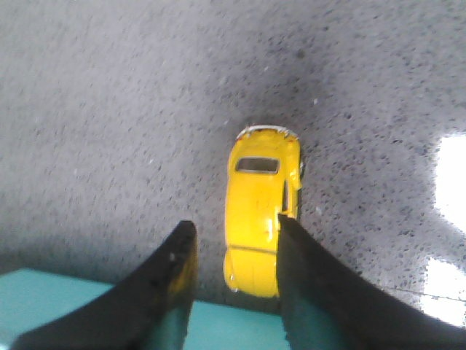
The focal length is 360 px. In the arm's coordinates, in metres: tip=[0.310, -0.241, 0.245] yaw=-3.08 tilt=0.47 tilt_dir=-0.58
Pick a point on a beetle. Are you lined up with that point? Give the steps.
Beetle: pixel (258, 211)
Going straight down, the gripper lands at: (293, 207)
Offset right in the image ≈ -0.018 m
Offset up in the image ≈ -0.003 m
Image right, in the arm's axes = (cos(yaw), sin(yaw)) = (cos(-3.08), sin(-3.08)) = (-0.998, -0.062)
Image up, in the arm's axes = (-sin(yaw), cos(yaw)) = (0.062, -0.998)
Move = offset right × image right + offset up × image up = -0.018 × (-0.998, -0.062) + (-0.003) × (0.062, -0.998) = (0.018, 0.004) m
Target = tip + move = (0.310, -0.241) + (0.018, 0.004) = (0.328, -0.237) m
Length of the move = √(0.018² + 0.004²) = 0.018 m
Lined up (within 0.02 m)? 0.018 < 0.02, so yes
